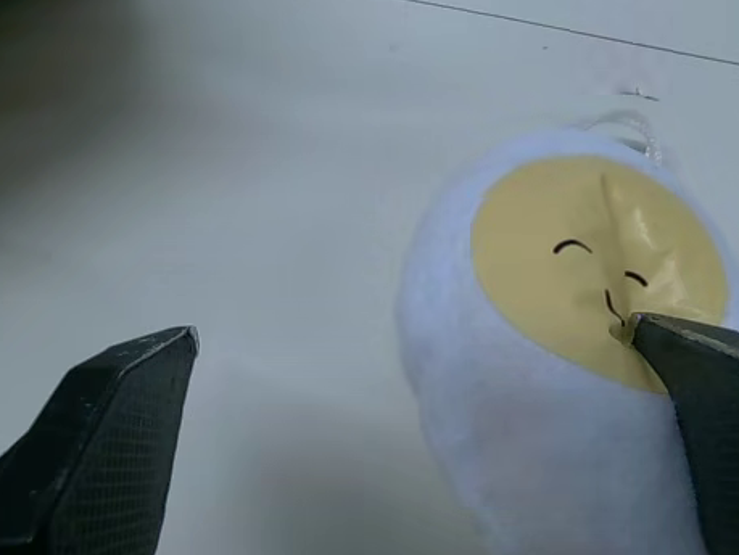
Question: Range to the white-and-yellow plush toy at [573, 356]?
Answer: about 4 inches

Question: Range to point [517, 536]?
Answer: about 4 inches

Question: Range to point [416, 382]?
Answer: about 5 inches

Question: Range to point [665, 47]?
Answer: about 8 inches

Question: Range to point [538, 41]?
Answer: about 8 inches

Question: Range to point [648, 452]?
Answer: about 3 inches

